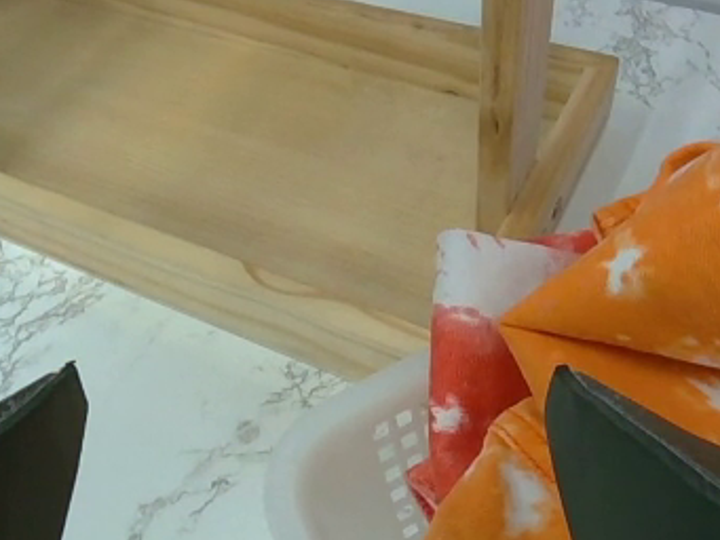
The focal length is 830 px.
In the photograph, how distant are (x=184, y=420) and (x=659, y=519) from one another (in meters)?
0.36

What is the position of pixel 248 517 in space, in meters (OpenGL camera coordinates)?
(-0.054, -0.120, -0.396)

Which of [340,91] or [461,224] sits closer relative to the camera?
[461,224]

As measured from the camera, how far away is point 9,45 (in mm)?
643

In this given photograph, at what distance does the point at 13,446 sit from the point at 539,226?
1.146 ft

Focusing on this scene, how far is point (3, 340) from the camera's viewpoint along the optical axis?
474mm

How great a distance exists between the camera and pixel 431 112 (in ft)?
1.80

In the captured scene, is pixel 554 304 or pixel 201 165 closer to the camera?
pixel 554 304

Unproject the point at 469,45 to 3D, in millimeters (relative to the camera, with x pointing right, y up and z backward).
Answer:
(68, 141, -523)

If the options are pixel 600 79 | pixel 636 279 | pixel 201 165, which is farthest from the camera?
pixel 201 165

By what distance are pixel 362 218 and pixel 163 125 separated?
16.8 centimetres

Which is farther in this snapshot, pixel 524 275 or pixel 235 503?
pixel 235 503

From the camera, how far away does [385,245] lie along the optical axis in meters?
0.48

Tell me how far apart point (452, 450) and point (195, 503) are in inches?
6.84

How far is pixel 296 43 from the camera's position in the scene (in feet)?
1.93

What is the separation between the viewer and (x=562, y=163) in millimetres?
447

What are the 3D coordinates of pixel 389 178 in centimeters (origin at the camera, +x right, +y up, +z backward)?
(1.8, 5.7, -51.6)

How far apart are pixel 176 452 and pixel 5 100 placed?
1.095 ft

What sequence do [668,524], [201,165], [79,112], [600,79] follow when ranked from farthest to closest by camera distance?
[79,112]
[201,165]
[600,79]
[668,524]

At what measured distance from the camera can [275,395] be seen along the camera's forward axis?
0.44m

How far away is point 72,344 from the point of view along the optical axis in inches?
18.40

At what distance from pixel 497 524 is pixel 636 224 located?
0.09m

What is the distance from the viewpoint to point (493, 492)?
24.1cm
